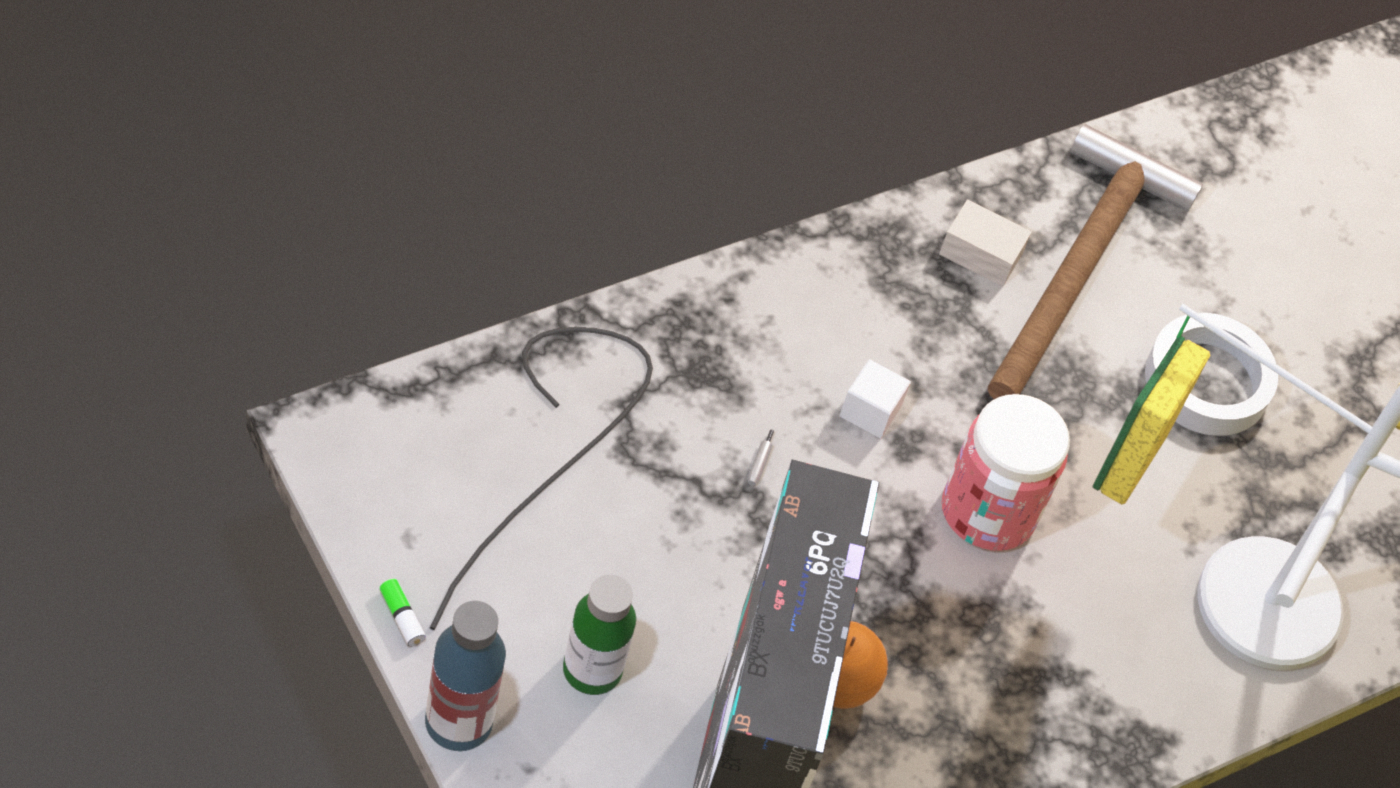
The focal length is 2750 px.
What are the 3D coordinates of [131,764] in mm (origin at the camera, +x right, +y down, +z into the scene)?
(-532, 346, 2575)

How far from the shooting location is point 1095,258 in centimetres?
222.9

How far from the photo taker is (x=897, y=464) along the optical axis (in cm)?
211.3

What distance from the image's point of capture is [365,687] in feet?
8.715

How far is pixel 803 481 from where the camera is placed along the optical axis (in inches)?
67.79

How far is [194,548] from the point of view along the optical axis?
8.901 feet

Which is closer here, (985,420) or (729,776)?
(729,776)

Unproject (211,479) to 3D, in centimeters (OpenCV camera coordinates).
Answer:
(-48.9, 8.6, 275.9)

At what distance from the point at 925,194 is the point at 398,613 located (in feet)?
1.957

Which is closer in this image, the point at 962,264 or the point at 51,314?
the point at 962,264

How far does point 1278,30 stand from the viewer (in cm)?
333.1

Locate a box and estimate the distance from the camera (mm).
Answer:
(790, 636), 1658 mm

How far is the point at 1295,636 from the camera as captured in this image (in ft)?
6.768

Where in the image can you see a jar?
(1006, 472)

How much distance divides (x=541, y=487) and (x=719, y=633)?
17.4 cm

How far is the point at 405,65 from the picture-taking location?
3.096 metres

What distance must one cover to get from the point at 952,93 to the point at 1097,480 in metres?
1.288

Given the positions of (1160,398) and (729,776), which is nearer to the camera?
(729,776)
